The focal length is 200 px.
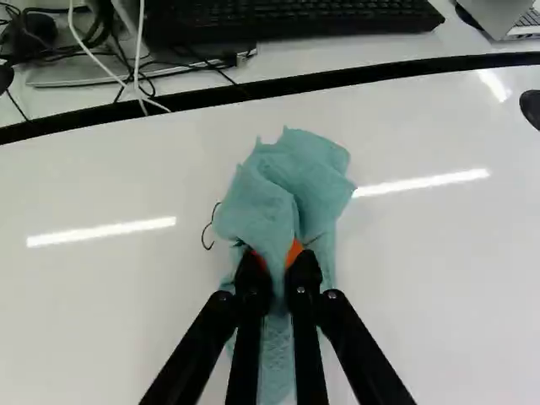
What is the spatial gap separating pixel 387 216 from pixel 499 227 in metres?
0.128

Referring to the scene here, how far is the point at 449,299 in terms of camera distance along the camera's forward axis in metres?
0.196

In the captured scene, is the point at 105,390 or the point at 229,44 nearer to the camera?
the point at 105,390

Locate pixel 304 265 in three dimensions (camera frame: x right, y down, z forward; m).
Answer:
(0.017, 0.034, 0.125)

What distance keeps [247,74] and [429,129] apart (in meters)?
0.259

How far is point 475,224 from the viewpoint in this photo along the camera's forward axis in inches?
8.71

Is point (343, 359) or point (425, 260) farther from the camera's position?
point (425, 260)

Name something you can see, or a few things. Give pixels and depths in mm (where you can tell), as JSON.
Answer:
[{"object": "green towel", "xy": [290, 190]}, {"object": "laptop", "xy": [505, 16]}, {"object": "keyboard", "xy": [295, 18], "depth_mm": 281}]

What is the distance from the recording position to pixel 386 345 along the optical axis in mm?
184

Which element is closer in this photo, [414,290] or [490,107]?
[414,290]

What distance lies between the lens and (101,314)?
19.0 cm

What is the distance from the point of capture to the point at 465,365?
7.01 inches

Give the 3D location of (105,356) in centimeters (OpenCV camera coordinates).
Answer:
(-15.8, 13.4, 17.9)

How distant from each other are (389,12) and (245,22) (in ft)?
0.707

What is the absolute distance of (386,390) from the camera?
78 millimetres

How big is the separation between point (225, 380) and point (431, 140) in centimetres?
35.2

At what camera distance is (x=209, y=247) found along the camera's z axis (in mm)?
213

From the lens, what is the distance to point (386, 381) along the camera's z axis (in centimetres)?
8.0
